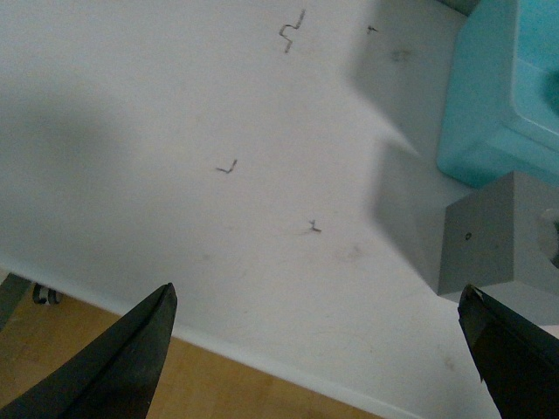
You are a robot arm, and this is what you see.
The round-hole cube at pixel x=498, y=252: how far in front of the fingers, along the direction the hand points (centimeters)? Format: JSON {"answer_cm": 12.5}
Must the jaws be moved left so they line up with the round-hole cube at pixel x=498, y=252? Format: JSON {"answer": false}
